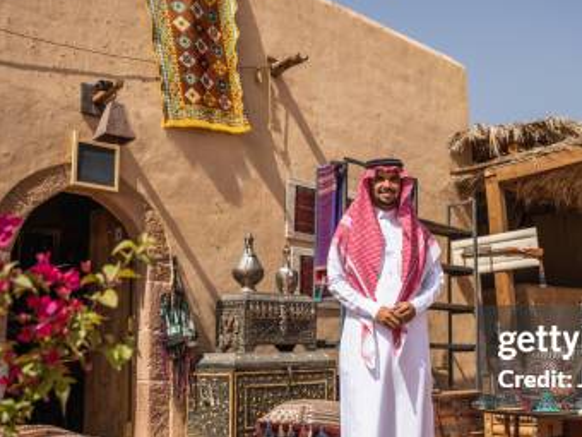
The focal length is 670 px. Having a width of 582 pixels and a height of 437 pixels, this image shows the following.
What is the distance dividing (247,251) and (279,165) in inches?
45.8

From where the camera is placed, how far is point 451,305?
6632 mm

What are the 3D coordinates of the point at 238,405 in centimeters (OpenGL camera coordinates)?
(-39, -141, -515)

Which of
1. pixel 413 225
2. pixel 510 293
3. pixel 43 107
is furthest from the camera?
pixel 510 293

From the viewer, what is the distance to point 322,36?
24.2 ft

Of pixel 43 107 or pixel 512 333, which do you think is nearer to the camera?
pixel 43 107

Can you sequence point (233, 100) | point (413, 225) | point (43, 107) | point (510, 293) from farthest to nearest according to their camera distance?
point (510, 293), point (233, 100), point (43, 107), point (413, 225)

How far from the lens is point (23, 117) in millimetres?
5319

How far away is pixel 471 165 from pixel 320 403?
15.2ft

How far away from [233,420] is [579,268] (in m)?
7.40

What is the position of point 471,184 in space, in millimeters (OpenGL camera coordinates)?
(2250, 431, -8184)

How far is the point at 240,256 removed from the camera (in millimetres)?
6338

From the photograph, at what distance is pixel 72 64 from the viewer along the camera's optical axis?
5.63m

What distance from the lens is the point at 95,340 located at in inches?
61.8

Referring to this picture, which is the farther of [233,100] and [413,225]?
[233,100]

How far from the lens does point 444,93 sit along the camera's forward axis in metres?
8.59

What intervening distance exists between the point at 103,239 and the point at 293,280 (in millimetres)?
1808

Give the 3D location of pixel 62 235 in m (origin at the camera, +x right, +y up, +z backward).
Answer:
(-2.46, -0.19, -7.73)

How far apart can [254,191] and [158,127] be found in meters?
1.08

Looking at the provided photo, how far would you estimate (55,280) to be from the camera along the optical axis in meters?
1.60

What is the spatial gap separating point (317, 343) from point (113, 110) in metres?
2.71

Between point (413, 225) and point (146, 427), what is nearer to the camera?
point (413, 225)

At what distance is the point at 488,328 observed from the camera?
26.3 feet
